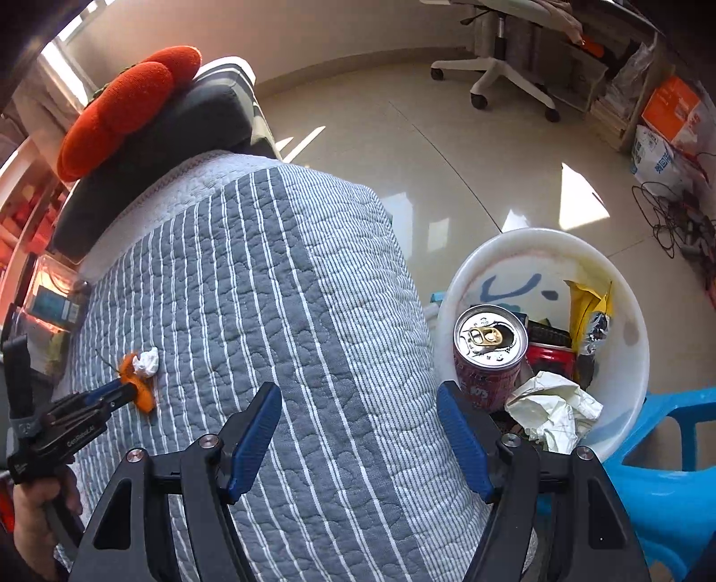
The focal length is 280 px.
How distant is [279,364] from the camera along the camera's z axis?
0.216 metres

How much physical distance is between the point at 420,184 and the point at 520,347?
581mm

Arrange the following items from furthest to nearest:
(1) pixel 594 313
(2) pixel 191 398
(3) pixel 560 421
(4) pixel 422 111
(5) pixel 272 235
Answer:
1. (4) pixel 422 111
2. (5) pixel 272 235
3. (2) pixel 191 398
4. (1) pixel 594 313
5. (3) pixel 560 421

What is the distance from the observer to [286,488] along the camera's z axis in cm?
17.8

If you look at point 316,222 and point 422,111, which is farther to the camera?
point 422,111

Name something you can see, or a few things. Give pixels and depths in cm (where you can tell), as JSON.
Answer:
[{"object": "tissue", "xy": [148, 361], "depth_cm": 22.9}, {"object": "yellow wrapper", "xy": [586, 305], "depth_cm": 17.3}, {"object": "red drink can", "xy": [490, 354], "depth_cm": 15.0}, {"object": "white bin", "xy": [627, 314]}, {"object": "blue plastic stool", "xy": [667, 466]}, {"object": "peel", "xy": [139, 381], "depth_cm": 21.5}]

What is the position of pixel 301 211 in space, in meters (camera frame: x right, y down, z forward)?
(-0.059, -0.107, 0.266)

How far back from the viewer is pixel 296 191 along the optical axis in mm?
279

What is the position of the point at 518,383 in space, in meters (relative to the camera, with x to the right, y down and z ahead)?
(0.108, 0.047, 0.162)

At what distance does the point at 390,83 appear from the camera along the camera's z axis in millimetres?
867

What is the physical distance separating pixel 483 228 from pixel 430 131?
41.0cm

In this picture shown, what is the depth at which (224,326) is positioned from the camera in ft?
0.777

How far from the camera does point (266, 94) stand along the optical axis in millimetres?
1009

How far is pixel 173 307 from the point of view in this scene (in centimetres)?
25.8

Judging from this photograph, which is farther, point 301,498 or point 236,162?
point 236,162

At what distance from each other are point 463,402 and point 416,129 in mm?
874

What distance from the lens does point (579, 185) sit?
0.553 meters

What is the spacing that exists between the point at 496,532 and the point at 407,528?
0.506 ft
